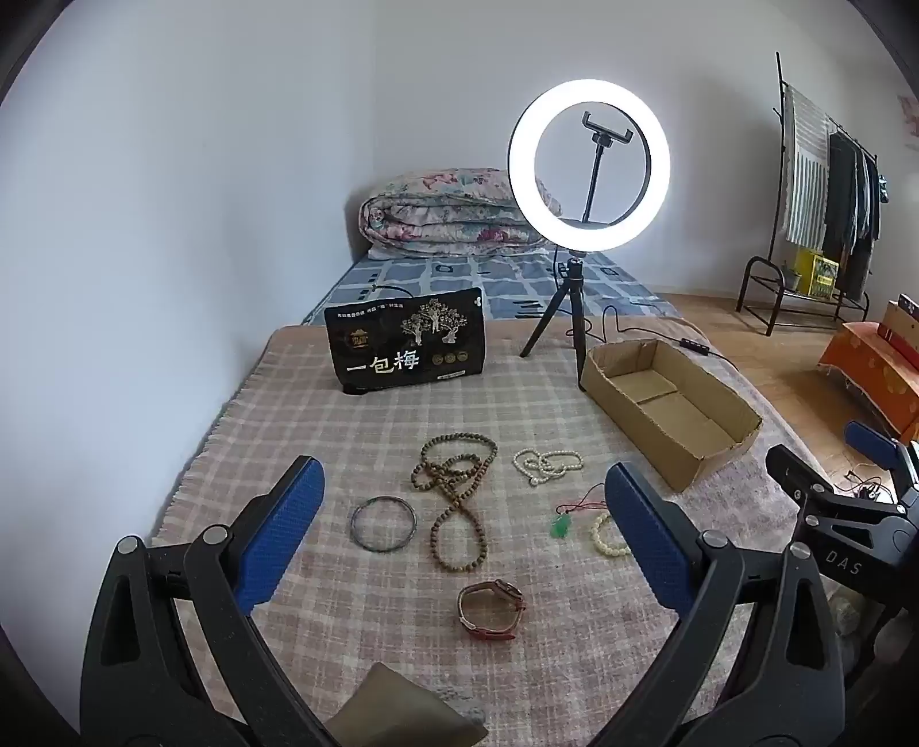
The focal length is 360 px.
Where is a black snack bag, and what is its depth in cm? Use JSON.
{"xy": [408, 347], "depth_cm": 53.3}
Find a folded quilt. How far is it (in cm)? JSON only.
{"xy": [448, 212], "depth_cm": 120.0}
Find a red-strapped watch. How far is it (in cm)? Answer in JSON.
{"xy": [491, 611], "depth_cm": 25.8}
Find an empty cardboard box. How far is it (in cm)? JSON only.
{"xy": [666, 402], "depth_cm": 48.9}
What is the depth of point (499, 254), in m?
1.29
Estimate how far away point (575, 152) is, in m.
1.49
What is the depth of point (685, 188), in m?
1.52
